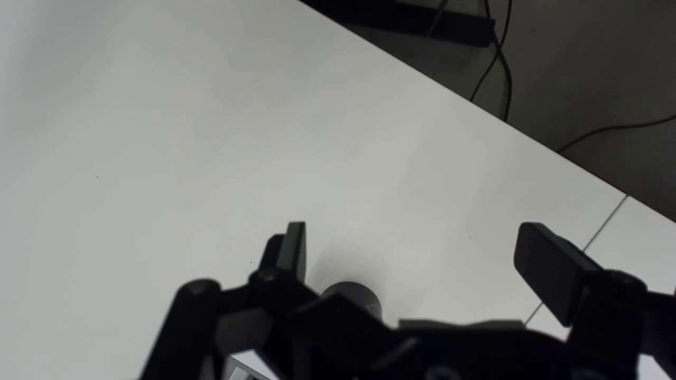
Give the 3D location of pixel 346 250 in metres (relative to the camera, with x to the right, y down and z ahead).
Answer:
(0.009, 0.072, 0.465)

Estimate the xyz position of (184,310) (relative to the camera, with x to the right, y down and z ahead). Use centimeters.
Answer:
(-3.9, 3.0, 9.8)

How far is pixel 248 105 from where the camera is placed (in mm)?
444

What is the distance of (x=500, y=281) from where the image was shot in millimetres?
454

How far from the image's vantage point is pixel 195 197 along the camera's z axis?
18.53 inches

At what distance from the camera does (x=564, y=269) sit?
131 mm

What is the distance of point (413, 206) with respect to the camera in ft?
1.467

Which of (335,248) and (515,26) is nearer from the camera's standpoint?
(335,248)

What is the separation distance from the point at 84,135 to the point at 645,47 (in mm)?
1450

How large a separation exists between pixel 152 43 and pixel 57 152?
7.27 inches

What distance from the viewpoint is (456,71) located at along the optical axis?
1212 mm

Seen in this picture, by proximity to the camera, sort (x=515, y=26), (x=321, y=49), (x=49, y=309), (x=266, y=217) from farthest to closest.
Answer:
(x=515, y=26)
(x=49, y=309)
(x=266, y=217)
(x=321, y=49)

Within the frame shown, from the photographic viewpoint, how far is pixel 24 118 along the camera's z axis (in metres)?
0.474

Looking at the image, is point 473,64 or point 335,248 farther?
point 473,64

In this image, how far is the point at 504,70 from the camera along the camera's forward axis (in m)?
1.201

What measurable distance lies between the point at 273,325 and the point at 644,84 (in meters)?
1.472

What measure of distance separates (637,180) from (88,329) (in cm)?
149.9

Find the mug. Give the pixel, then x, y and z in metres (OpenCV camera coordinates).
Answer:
[360, 294], at (0.026, 0.119, 0.449)
